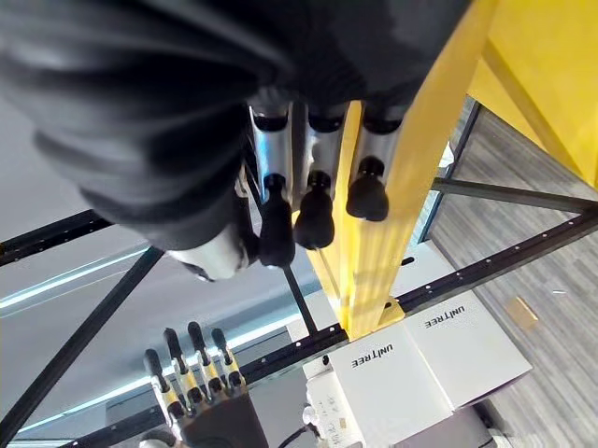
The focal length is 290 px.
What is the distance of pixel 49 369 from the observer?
53.1 cm

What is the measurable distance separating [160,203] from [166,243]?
18mm

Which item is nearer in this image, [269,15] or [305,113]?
[269,15]

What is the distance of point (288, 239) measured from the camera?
0.312 feet

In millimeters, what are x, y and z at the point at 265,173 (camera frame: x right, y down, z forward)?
(-6, -23, 103)

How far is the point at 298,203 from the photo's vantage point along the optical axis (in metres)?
0.112

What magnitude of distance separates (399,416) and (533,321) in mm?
547

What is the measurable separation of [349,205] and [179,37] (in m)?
0.072

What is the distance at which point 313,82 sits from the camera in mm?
72

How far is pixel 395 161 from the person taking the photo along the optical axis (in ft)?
0.504

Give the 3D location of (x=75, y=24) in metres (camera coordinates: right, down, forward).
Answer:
(-0.031, -0.032, 0.043)

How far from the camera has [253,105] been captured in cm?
8.4

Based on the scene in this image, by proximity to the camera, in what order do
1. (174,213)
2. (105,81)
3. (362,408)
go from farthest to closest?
1. (362,408)
2. (174,213)
3. (105,81)

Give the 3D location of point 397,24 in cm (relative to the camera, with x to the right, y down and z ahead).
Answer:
(2.5, -4.7, 6.4)

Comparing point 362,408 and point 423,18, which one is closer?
point 423,18

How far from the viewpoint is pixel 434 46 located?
0.070 metres

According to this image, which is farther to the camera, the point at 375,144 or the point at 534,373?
the point at 534,373

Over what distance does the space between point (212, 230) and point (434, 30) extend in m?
0.070

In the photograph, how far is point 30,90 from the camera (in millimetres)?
47

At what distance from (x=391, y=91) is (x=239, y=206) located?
0.053m

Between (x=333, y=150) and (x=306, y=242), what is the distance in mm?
33

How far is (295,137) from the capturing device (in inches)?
4.10

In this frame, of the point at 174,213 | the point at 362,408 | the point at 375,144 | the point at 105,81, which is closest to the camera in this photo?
the point at 105,81
